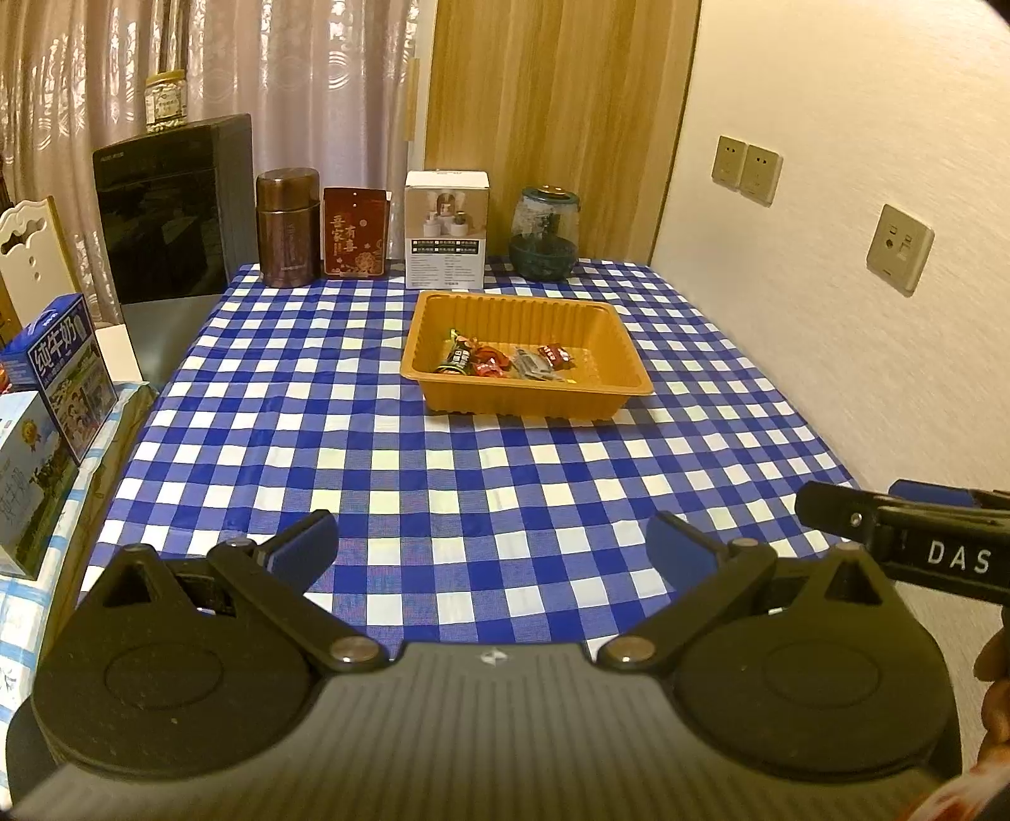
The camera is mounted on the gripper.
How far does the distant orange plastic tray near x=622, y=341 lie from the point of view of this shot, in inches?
roughly 22.7 inches
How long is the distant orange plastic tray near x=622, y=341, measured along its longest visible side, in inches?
roughly 10.9 inches
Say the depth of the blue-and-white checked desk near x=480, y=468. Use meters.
roughly 0.471 meters
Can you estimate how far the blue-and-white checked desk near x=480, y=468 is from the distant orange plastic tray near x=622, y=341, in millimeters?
roughly 249 millimeters
